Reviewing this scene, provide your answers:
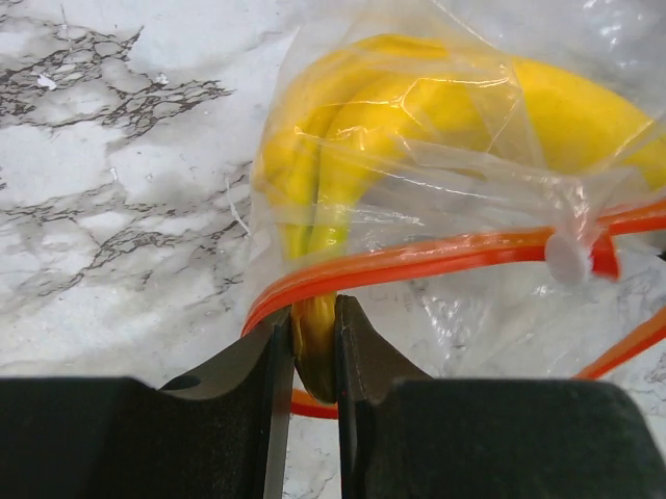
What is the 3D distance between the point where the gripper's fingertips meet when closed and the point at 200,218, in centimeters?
10.4

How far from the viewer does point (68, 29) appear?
0.21m

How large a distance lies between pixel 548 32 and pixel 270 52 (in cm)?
21.6

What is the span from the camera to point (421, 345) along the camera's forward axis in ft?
0.80

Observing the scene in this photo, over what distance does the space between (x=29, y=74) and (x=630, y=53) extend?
41.8 centimetres

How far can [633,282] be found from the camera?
297mm

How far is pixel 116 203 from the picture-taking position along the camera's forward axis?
0.686 ft

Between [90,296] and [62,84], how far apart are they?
0.11 meters

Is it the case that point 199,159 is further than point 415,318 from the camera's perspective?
No

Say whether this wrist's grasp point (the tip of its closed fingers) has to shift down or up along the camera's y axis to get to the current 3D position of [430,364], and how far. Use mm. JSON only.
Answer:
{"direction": "down", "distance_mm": 47}

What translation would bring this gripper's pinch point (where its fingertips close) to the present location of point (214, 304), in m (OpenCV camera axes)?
(-0.057, 0.008, 0.067)

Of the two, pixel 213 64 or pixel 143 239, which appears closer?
pixel 143 239

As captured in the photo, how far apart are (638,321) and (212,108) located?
1.062 ft

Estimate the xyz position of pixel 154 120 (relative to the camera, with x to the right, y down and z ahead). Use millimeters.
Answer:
(-99, -73, 219)

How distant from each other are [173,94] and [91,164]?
58 millimetres

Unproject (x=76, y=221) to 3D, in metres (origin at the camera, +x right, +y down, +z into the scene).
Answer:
(-0.131, -0.017, 0.203)

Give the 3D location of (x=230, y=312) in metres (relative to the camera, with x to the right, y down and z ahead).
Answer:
(-0.057, 0.031, 0.217)

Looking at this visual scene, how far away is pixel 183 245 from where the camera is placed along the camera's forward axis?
0.706 feet

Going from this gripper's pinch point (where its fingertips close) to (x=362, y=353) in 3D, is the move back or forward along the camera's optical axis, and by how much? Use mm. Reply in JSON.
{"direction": "back", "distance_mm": 59}

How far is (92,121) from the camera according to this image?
0.692ft

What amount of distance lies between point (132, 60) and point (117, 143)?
48 mm

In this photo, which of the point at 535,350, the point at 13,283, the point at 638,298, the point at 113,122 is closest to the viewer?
the point at 13,283

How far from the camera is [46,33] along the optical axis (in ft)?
0.69

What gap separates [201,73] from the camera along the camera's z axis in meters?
0.23

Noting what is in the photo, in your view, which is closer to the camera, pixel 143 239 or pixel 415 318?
pixel 143 239

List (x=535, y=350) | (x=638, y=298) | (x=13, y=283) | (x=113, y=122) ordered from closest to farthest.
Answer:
(x=13, y=283) < (x=113, y=122) < (x=535, y=350) < (x=638, y=298)

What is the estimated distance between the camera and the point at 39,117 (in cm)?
20.4
